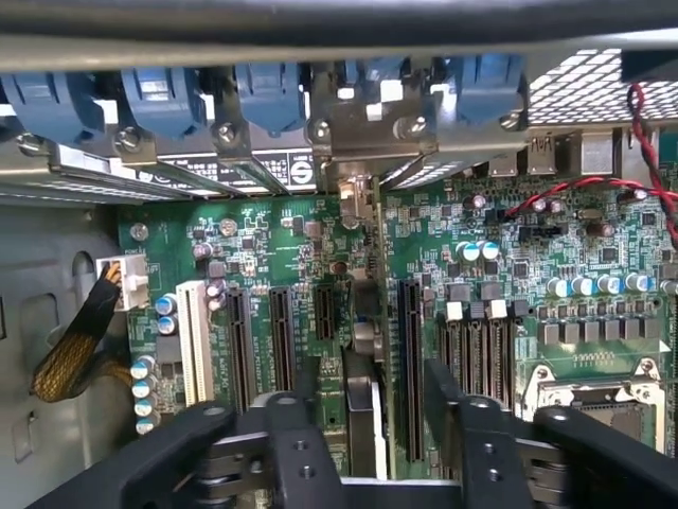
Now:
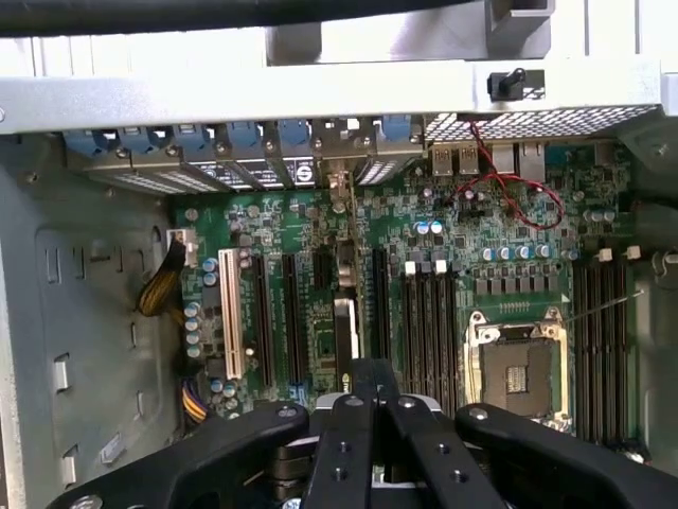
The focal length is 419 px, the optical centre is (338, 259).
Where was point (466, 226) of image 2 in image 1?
[530, 247]
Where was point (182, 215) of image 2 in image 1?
[127, 233]
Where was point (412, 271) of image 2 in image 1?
[458, 316]
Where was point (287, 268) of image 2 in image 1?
[277, 310]
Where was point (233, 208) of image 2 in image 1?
[199, 223]
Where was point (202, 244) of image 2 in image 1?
[156, 274]
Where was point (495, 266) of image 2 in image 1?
[569, 303]
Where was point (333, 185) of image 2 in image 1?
[345, 194]
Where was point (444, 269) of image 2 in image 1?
[503, 314]
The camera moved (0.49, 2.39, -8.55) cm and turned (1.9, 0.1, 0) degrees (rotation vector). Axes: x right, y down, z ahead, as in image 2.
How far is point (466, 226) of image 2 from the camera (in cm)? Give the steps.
Same point in image 1: (530, 247)
Lens distortion: small
Without the rotation = (530, 247) rotated by (-1.9, -0.1, 0) degrees = (529, 261)
Shift in x = 529 - 466 = 63 px
Pixels from centre = 529 - 338 = 191 px
Depth = (focal length * move right - pixels from centre * move ahead) / shift = (419 * 0.49 - 191 * (-8.55)) / 63 = (205.31 - (-1633.05)) / 63 = 1838.36 / 63 = 29.2 cm
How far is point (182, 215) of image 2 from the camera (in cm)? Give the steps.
Same point in image 1: (127, 233)
Lens distortion: small
Without the rotation = (127, 233) rotated by (-1.9, -0.1, 0) degrees = (126, 247)
Shift in x = 126 - 182 = -56 px
Pixels from centre = 126 - 338 = -212 px
Depth = (focal length * move right - pixels from centre * move ahead) / shift = (419 * 0.49 - (-212) * (-8.55)) / (-56) = (205.31 - 1812.6) / (-56) = -1607.29 / (-56) = 28.7 cm
